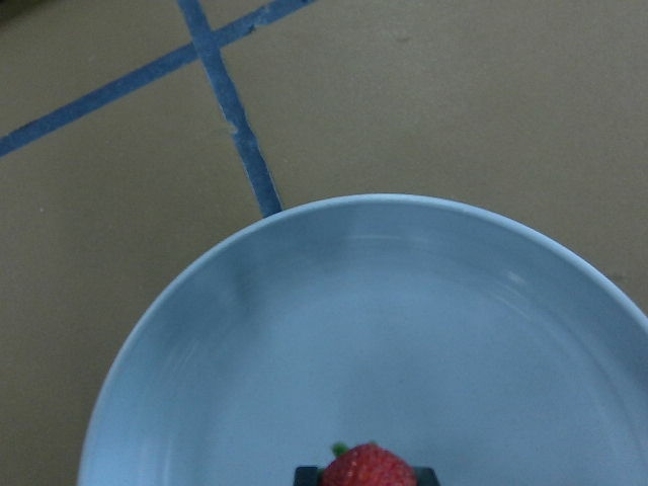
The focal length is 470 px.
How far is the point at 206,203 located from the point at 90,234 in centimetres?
5.5

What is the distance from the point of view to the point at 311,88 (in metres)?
0.202

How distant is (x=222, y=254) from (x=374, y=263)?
0.183ft

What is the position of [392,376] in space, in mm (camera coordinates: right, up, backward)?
(24, -49, -170)

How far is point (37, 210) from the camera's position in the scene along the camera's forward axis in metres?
0.213

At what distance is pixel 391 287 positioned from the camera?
175mm

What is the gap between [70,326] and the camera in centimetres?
20.0

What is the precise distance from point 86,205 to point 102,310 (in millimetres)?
48

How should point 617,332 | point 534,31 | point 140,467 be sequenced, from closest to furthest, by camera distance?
point 617,332, point 140,467, point 534,31

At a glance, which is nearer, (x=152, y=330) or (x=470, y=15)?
(x=152, y=330)

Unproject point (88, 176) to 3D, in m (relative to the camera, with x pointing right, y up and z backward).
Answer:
(-0.107, 0.029, -0.212)

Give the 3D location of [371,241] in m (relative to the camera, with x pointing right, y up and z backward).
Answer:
(0.017, 0.000, -0.171)

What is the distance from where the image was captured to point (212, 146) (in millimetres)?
204

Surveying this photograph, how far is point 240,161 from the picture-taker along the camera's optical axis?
0.659ft

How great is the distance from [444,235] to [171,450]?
0.416 ft

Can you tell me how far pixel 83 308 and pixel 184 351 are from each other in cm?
5.9

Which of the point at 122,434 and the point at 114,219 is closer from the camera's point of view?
the point at 122,434

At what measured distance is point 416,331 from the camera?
0.171 metres

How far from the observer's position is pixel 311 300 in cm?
17.8

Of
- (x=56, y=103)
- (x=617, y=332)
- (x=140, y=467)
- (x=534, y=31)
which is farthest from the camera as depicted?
(x=56, y=103)

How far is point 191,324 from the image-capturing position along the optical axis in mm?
173

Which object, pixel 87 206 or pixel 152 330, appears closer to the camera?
pixel 152 330

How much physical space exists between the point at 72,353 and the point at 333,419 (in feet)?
0.375
